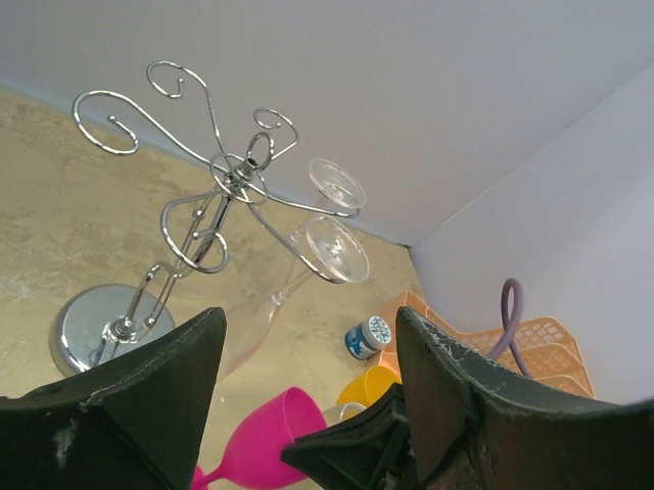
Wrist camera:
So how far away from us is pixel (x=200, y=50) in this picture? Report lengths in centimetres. about 67.0 cm
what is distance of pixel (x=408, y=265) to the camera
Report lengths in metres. about 1.149 m
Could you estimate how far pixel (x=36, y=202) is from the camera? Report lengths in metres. about 0.549 m
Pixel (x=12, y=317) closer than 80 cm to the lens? yes
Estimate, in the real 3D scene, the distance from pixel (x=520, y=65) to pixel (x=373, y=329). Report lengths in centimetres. about 61.4 cm
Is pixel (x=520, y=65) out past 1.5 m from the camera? no
